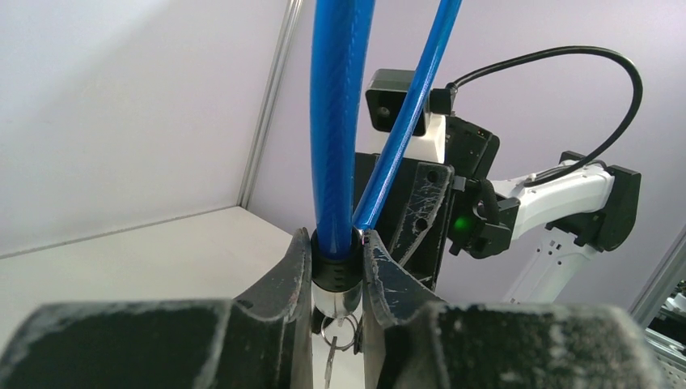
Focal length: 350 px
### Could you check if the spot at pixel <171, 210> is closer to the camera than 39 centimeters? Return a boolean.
False

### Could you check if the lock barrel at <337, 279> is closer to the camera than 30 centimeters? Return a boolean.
True

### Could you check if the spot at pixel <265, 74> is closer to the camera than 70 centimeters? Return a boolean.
False

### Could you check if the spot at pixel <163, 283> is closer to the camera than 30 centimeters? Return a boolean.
False

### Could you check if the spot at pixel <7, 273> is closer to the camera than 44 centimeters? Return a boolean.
False

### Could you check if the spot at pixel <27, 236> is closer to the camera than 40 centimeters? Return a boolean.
False

